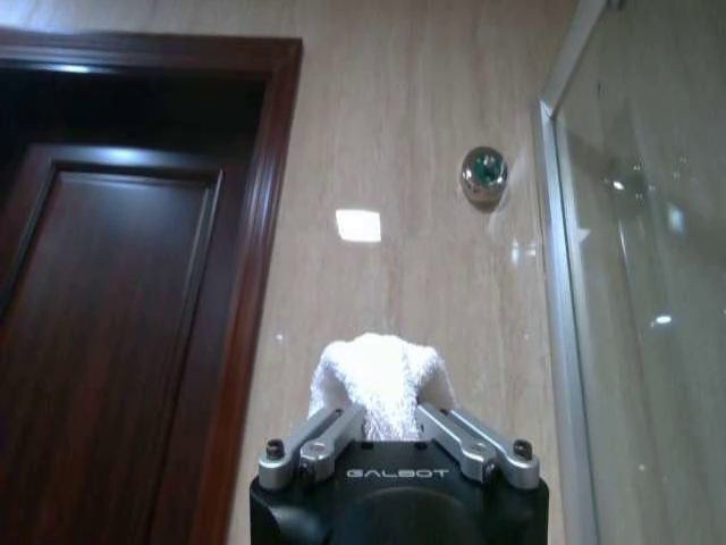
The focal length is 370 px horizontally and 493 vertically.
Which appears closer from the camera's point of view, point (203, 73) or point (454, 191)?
point (454, 191)

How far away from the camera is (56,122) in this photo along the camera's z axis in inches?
37.16

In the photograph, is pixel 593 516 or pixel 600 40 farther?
pixel 600 40

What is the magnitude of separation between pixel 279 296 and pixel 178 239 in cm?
33.1

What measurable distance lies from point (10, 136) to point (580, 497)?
1.364 metres

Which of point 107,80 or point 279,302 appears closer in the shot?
point 279,302

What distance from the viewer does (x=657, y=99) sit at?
479mm

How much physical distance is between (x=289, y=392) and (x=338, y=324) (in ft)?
0.390

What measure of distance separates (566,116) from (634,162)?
8.13 inches

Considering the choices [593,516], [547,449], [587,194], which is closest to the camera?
[593,516]

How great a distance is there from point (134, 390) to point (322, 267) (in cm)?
43.0

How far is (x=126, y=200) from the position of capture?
0.876m

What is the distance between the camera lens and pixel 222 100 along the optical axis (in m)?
0.872

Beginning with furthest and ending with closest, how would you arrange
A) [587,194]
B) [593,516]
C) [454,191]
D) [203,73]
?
1. [203,73]
2. [454,191]
3. [587,194]
4. [593,516]

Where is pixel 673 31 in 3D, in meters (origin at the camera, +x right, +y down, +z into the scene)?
(0.373, -0.225, 0.452)

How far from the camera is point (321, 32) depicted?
86.2 cm

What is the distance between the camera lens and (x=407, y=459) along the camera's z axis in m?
0.133

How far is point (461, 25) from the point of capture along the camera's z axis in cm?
84.7

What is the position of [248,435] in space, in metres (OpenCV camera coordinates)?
(-0.193, 0.192, 0.597)

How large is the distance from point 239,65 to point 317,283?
446mm

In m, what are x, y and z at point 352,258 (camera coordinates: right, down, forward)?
(-0.029, -0.027, 0.687)

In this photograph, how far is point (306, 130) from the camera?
0.784 metres

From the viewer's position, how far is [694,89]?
0.419 metres
